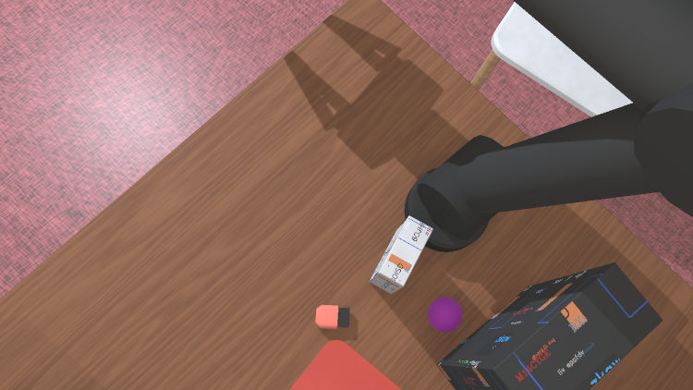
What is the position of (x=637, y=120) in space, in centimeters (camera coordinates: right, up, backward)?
(16.8, 4.3, -35.4)

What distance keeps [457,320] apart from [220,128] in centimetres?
36.5

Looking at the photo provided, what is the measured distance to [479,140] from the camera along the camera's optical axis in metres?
0.64

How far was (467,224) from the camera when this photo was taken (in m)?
0.61

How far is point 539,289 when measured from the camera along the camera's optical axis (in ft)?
2.23

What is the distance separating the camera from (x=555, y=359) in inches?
20.42

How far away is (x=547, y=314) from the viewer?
54.9 cm

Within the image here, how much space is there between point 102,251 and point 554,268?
53.9cm

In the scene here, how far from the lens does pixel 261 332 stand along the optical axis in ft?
2.34

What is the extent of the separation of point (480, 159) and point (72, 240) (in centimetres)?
46.8

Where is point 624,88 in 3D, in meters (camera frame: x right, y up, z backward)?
(0.149, 0.057, -0.328)

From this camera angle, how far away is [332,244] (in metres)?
0.74

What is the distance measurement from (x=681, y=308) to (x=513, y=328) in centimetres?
30.4

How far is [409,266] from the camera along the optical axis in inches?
25.83

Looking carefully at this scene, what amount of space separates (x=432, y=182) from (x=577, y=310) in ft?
0.60

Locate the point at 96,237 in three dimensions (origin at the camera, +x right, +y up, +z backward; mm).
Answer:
(-286, -48, -724)

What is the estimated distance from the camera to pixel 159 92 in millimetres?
1662
